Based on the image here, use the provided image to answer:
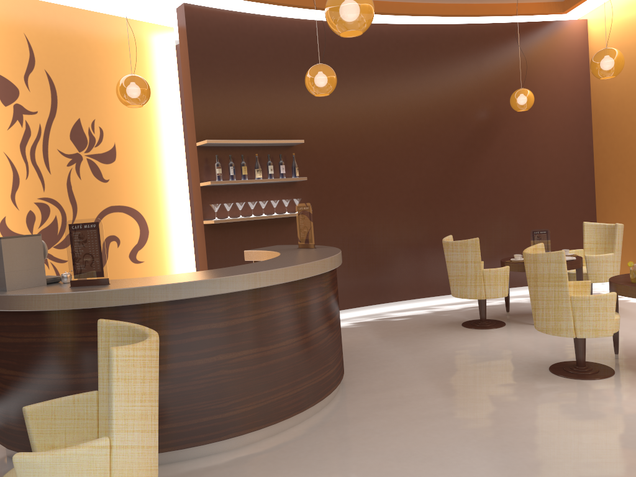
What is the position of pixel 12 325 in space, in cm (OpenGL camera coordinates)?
(-187, -53, -337)

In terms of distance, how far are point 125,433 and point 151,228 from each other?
183 inches

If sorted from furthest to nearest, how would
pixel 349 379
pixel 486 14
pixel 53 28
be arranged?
pixel 486 14
pixel 53 28
pixel 349 379

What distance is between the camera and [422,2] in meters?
7.16

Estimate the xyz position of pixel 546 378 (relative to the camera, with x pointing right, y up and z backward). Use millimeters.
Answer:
(1790, -1096, -4309)

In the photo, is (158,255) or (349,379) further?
(158,255)

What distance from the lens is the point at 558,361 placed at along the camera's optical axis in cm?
472

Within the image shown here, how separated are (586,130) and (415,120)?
253cm

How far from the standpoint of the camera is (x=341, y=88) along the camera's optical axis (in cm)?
708

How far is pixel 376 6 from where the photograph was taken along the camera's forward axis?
6.96 metres

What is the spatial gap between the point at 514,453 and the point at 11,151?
17.0 ft

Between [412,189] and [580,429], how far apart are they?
177 inches

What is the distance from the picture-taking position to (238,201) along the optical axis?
6428mm

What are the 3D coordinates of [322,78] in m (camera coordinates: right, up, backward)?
(0.04, 1.44, -4.96)

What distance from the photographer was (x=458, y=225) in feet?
25.1

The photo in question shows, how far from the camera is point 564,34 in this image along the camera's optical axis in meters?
7.73

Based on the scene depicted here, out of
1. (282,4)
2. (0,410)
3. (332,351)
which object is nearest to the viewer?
(0,410)

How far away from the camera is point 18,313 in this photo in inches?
131

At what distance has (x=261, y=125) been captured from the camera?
659cm

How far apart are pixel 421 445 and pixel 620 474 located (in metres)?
1.05

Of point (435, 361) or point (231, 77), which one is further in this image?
point (231, 77)

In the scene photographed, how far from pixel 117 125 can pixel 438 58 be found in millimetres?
4260

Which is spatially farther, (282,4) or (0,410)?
(282,4)
